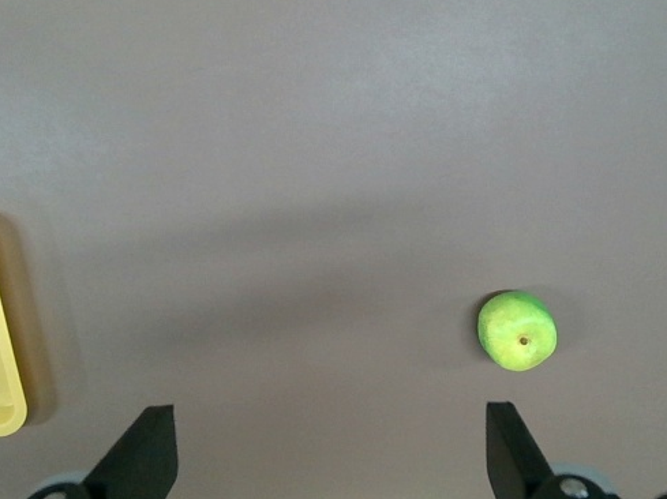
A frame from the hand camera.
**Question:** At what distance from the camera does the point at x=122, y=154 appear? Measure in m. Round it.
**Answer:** Its depth is about 0.59 m.

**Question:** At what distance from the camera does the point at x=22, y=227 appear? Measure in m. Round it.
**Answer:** Its depth is about 0.62 m.

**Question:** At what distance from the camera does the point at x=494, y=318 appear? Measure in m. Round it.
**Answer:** Its depth is about 0.54 m.

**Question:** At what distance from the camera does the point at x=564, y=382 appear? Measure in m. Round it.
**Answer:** Its depth is about 0.61 m.

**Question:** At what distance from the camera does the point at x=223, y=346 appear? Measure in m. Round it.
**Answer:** Its depth is about 0.63 m.

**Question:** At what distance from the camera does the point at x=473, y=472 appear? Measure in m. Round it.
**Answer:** Its depth is about 0.64 m.

